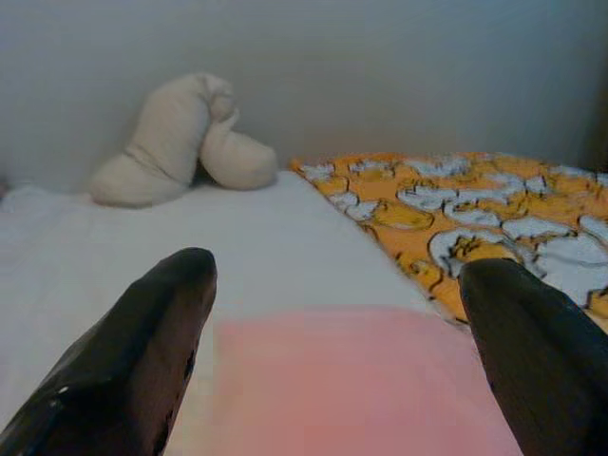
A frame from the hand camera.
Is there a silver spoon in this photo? No, there is no silver spoon in this photo.
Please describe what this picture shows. The picture shows a white surface bearing a plump, cream, bent stuffed object near a pale wall, an orange cloth with white and yellow shapes to the right, and a flat pink item in the foreground between two dark gripper fingers.
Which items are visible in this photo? The photo shows a cream stuffed object, an orange patterned cloth, a pink rectangular item, a white surface and two dark gripper fingers.
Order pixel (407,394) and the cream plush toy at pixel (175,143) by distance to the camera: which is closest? Pixel (407,394).
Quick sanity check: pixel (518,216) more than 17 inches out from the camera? Yep.
